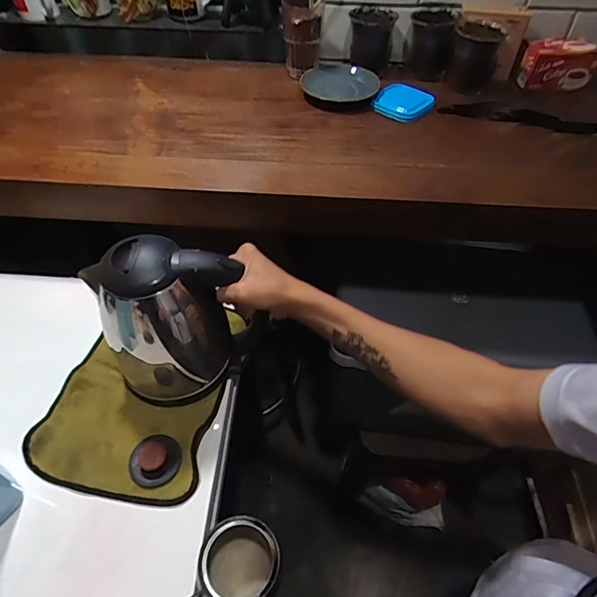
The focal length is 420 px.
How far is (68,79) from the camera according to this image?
2.527 feet

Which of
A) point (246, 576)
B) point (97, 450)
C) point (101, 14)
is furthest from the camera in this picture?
point (101, 14)

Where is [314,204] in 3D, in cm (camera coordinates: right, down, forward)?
(2.4, -13.6, 61.3)

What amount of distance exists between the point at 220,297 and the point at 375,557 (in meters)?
1.069

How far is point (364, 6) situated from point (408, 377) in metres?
0.687

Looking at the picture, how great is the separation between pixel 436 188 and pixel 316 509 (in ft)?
3.437

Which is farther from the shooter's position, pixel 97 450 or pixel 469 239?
pixel 469 239

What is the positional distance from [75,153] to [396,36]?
1.949 feet

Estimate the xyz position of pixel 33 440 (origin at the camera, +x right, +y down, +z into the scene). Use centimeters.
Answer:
(-33.8, 18.1, 54.1)

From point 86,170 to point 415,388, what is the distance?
0.545 m

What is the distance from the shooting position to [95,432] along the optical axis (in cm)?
54.6

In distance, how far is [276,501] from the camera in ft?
4.155

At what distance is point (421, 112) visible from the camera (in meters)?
0.712

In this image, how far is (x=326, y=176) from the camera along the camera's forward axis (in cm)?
61.7

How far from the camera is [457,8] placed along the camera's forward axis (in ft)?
2.420

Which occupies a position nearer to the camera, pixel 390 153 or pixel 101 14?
pixel 390 153

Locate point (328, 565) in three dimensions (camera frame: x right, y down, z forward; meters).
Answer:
(0.084, 0.751, 1.193)

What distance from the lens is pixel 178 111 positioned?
72.7cm

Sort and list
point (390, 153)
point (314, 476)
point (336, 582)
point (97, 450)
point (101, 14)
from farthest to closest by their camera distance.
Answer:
point (314, 476), point (336, 582), point (101, 14), point (390, 153), point (97, 450)

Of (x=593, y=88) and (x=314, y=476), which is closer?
(x=593, y=88)

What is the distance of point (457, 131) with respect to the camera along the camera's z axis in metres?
0.684

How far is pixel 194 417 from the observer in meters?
0.557

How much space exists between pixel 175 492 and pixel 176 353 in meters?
0.164
